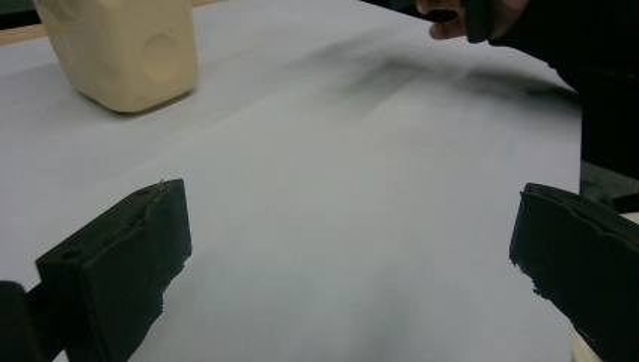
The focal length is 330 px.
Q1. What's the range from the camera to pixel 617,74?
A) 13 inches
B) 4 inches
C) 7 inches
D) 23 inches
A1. A

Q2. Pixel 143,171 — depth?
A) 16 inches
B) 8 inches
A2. B

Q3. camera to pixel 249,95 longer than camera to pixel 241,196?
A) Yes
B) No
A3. A

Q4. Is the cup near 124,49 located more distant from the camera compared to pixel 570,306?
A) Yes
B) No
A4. A

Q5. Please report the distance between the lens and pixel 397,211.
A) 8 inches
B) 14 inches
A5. A

